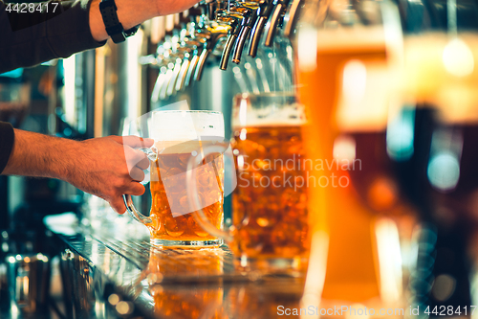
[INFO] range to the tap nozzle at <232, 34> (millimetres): 975
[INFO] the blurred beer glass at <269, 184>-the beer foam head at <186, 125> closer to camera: blurred beer glass
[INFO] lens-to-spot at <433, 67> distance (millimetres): 610
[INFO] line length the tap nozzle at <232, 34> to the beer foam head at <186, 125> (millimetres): 166
